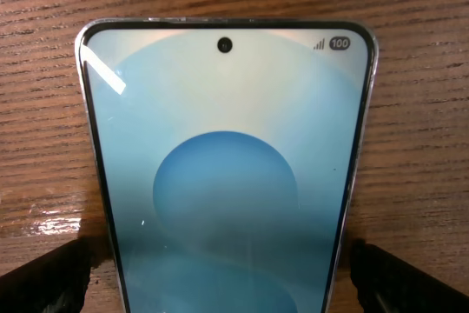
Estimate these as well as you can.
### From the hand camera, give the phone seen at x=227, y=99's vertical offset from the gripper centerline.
5cm up

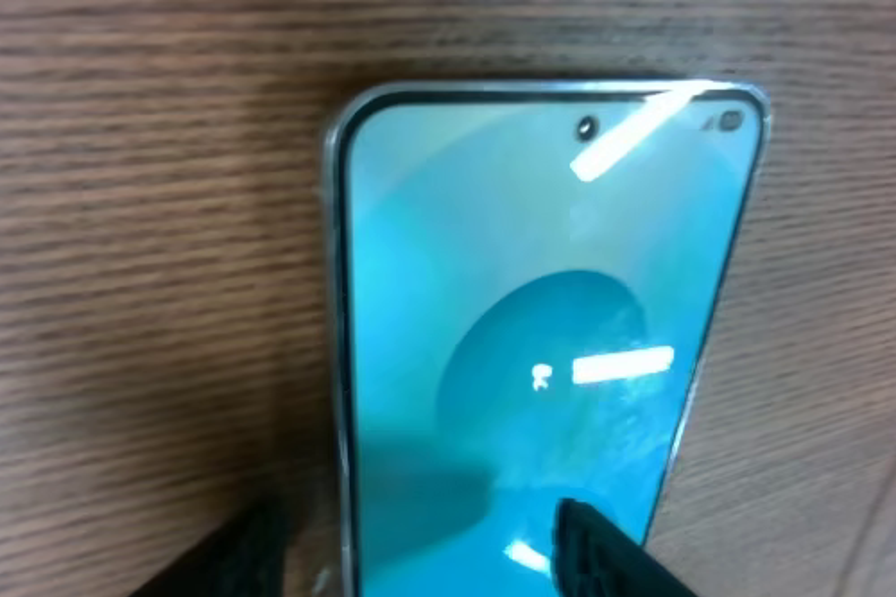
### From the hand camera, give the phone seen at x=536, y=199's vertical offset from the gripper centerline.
5cm up

